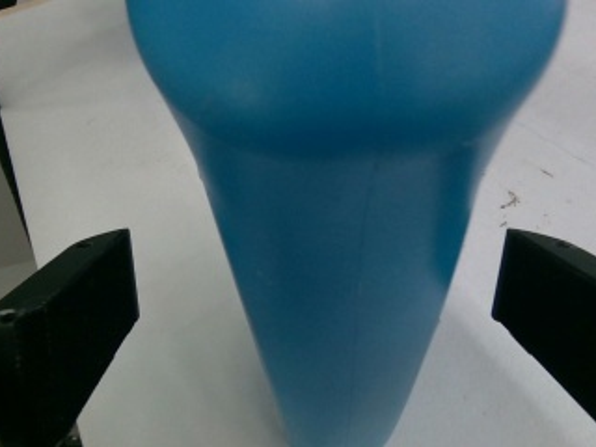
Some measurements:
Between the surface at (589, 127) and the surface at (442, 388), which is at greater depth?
the surface at (589, 127)
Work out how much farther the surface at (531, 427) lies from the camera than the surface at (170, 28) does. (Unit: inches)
4.7 in
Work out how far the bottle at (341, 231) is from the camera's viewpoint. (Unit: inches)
1.9 in
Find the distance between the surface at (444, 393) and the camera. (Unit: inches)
6.6 in
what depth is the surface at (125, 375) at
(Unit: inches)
7.0 in
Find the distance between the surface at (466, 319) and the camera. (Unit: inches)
7.3 in
